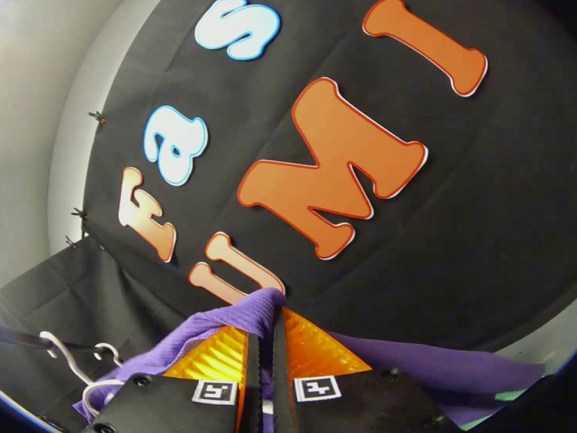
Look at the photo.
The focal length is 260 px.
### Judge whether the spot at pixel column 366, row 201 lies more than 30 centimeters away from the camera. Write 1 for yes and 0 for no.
1

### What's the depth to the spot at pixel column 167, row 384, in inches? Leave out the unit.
2.2

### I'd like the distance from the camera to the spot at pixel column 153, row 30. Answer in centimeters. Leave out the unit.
53.5

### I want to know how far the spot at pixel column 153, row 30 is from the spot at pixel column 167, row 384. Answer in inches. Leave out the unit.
40.3

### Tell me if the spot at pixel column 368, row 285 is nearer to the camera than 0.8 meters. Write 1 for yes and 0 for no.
1

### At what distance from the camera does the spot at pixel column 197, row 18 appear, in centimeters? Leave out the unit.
47.8

